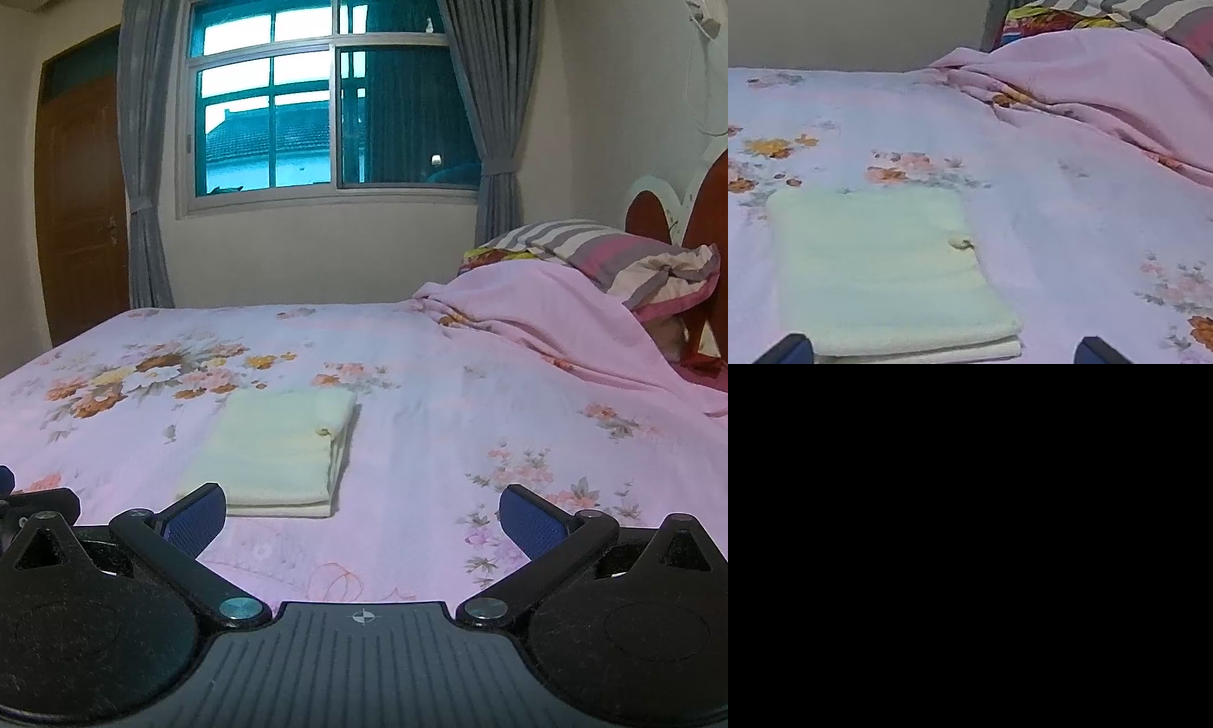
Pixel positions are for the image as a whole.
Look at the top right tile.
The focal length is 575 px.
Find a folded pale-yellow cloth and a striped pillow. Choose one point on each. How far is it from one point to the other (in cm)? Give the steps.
Folded pale-yellow cloth: at (890, 277), depth ≈ 50.4 cm
Striped pillow: at (1201, 24), depth ≈ 99.3 cm
Offset across the image ≈ 68.3 cm
Depth offset = 99.3 - 50.4 = 48.9 cm
Straight-line distance = √(offset across the image² + depth offset²) = √(68.3² + 48.9²) = 84.0 cm
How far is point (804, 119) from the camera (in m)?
0.95
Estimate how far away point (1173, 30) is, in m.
1.02
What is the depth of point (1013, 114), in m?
1.04
